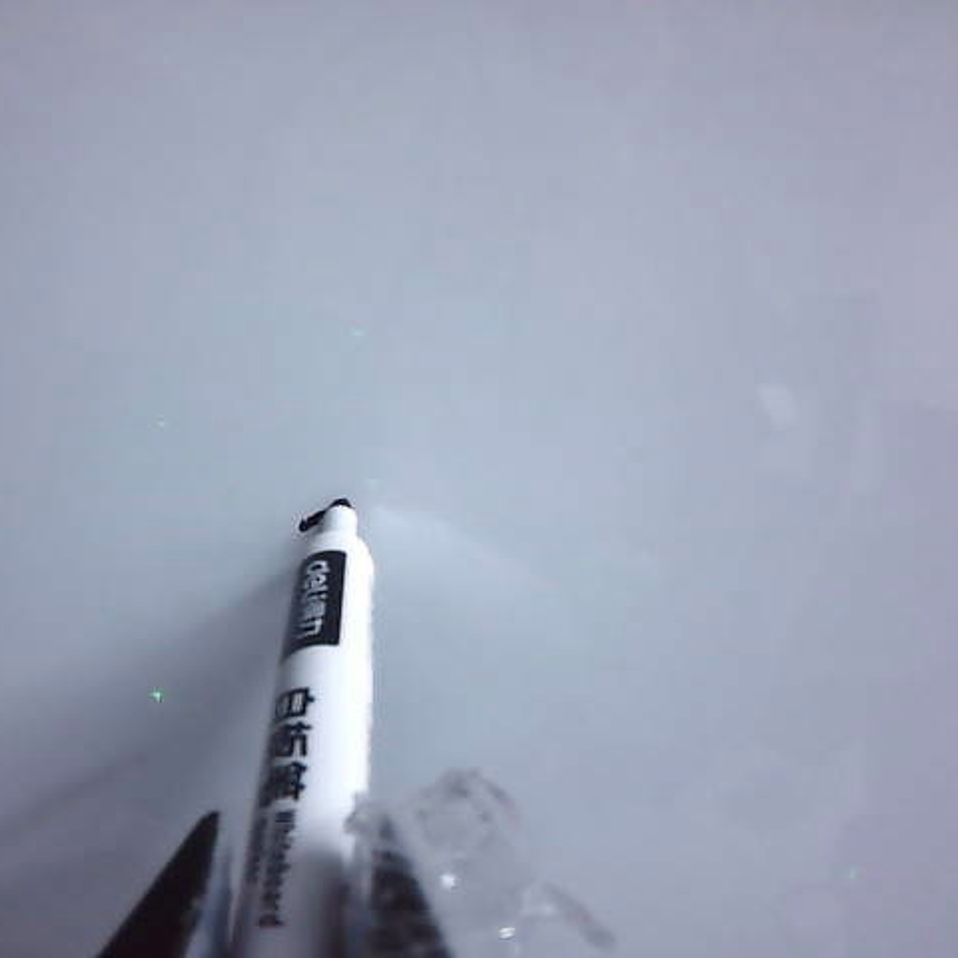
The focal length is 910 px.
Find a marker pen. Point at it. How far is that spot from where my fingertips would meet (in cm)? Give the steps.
Where the fingertips would meet: at (297, 829), depth ≈ 9.6 cm
Marker pen: at (316, 767), depth ≈ 11.1 cm
Forward = object depth - fingertip depth = 11.1 - 9.6 = 1.5 cm
Right of the fingertips ≈ 0.1 cm
Down from the fingertips ≈ -0.2 cm
Distance = √(forward² + right² + down²) = √(1.5² + 0.1² + (-0.2)²) = 1.5 cm
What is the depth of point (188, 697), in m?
0.200
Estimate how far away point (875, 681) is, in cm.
16.2
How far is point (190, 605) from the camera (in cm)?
19.8
